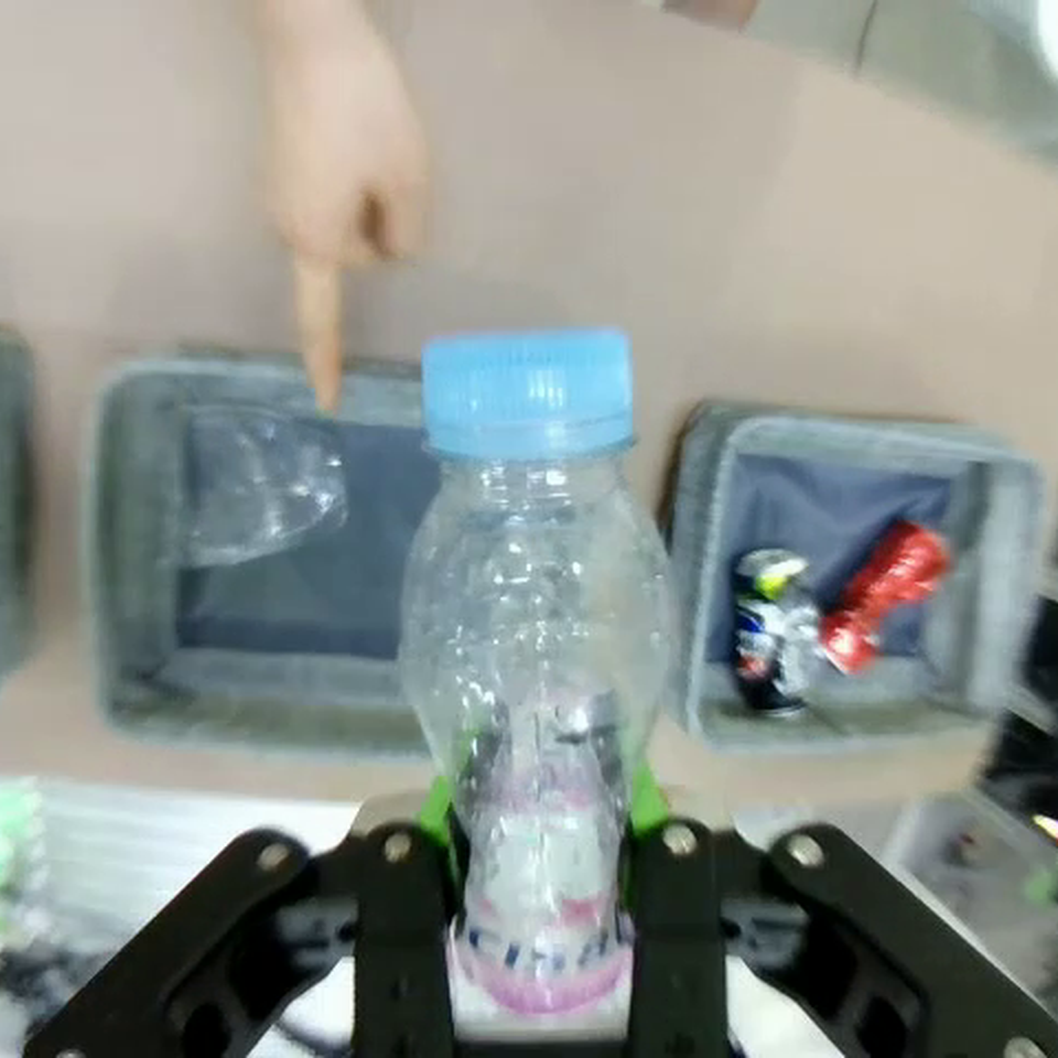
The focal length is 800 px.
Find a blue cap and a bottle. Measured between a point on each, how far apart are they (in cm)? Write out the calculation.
Blue cap: at (538, 395), depth ≈ 10.3 cm
Bottle: at (538, 651), depth ≈ 10.2 cm
Difference in the image plane ≈ 3.3 cm
Depth difference = 10.3 - 10.2 = 0.1 cm
Straight-line distance = √(difference in the image plane² + depth difference²) = √(3.3² + 0.1²) = 3.3 cm
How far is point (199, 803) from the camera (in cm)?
67.9
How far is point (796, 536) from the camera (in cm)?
56.3
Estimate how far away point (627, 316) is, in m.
0.506
